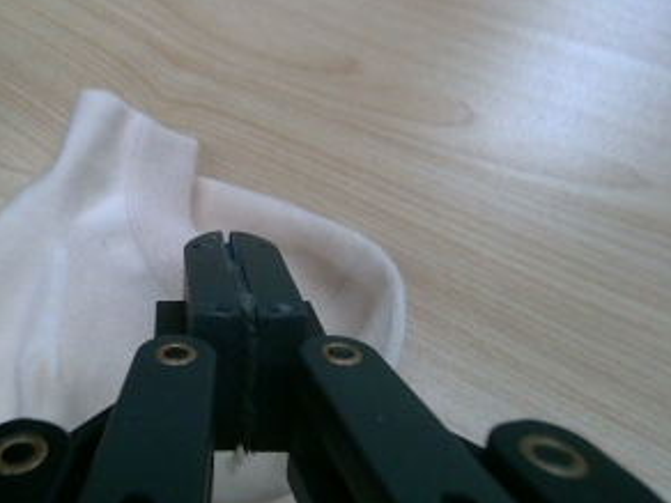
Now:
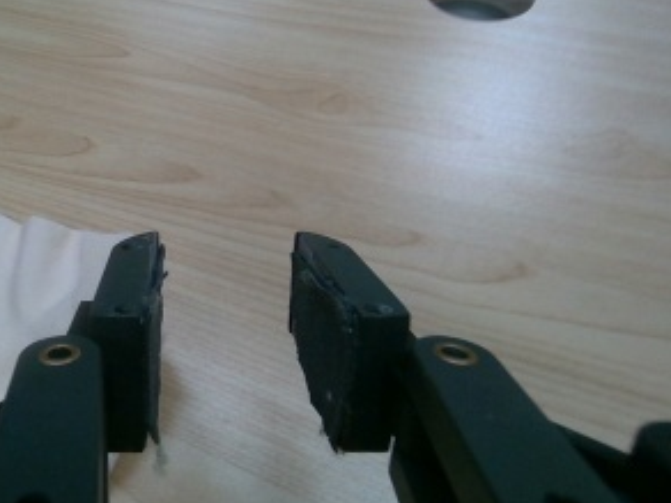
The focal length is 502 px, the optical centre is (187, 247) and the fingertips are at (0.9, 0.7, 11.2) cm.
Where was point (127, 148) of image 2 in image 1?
[527, 127]
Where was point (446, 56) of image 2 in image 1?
out of view
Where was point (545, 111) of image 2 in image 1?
out of view
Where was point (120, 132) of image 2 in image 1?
[510, 102]
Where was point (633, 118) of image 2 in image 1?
out of view
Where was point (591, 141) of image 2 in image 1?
out of view
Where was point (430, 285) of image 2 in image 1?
out of view
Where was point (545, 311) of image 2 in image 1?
out of view
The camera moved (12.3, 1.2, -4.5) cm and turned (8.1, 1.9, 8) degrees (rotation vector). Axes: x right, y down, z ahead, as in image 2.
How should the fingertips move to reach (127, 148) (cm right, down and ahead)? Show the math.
In image 1: (527, 127)
Lens distortion: small
Without the rotation = (527, 127) rotated by (-8.1, -1.9, -8) degrees = (480, 159)
Shift in x = 480 - 127 = 353 px
Pixels from centre = 480 - 187 = 293 px
Depth = (focal length · move right - pixels from centre · move ahead) / shift = (502 · 12.3 - 293 · (-4.5)) / 353 = (6174.6 - (-1318.5)) / 353 = 7493.1 / 353 = 21.2 cm
Right of the camera = (x - centre x) · depth / focal length = (127 - 187) · 21.2 / 502 = -2.5 cm
Down from the camera = (y - centre y) · depth / focal length = (148 - 247) · 21.2 / 502 = -4.2 cm
Offset = (right, down, depth) - fingertips = (-2.5, -4.2, 21.2) - (0.9, 0.7, 11.2) = (-3.4, -4.9, 10.0) cm
Would closing now pinch that exact spot? no
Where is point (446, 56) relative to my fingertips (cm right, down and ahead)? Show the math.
In image 1: out of view, so can't triangulate
Depth by eye ≈ 22.5 cm
Right of the camera ≈ 11.8 cm
Down from the camera ≈ -8.7 cm
Offset = (right, down, depth) - fingertips = (11.8, -8.7, 22.5) - (0.9, 0.7, 11.2) = (10.9, -9.4, 11.3) cm
Would closing now pinch that exact spot? no
